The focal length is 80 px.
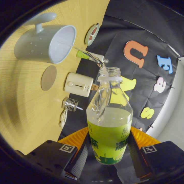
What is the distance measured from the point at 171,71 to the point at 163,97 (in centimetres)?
51.6

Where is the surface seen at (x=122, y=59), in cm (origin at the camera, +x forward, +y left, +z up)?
(72.6, -28.6, 38.1)

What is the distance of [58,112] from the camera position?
0.599 meters

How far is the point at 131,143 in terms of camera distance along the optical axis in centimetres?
8.4

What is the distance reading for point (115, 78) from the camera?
3.61 inches

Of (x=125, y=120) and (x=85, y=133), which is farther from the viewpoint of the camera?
(x=85, y=133)

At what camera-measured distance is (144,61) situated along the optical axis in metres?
0.743

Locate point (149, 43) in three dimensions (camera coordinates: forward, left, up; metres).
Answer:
(0.636, -0.634, 0.706)

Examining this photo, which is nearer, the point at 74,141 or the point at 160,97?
the point at 74,141

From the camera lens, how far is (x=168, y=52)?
668mm

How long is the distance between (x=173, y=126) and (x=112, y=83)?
184.0 centimetres

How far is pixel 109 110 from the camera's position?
0.089 meters

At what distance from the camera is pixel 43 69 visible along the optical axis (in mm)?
241

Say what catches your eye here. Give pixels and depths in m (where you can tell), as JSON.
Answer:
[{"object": "bench", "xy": [21, 115]}, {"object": "coaster", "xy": [48, 77], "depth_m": 0.318}, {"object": "cup", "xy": [45, 43]}, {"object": "bottle", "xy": [109, 120], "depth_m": 0.085}]

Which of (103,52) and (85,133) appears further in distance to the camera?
(103,52)

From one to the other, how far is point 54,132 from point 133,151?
65.3cm

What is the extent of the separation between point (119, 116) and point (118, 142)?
0.154ft

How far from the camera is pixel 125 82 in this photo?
824 millimetres
